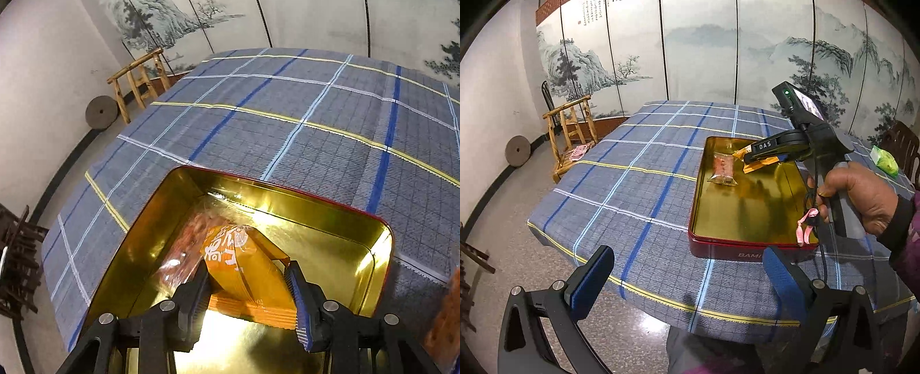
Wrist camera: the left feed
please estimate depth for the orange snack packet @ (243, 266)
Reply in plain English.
Relative to the camera, the orange snack packet @ (243, 266) sits at a depth of 9.1 centimetres.
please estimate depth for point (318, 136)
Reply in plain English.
Relative to the camera, point (318, 136) sits at a depth of 21.3 centimetres.
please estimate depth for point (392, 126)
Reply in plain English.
Relative to the camera, point (392, 126) sits at a depth of 18.8 centimetres.
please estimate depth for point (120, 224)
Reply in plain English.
Relative to the camera, point (120, 224) sits at a depth of 24.0 centimetres.
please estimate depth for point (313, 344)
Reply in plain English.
Relative to the camera, point (313, 344) sits at a depth of 5.4 centimetres.
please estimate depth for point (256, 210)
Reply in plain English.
Relative to the camera, point (256, 210) sits at a depth of 17.9 centimetres.
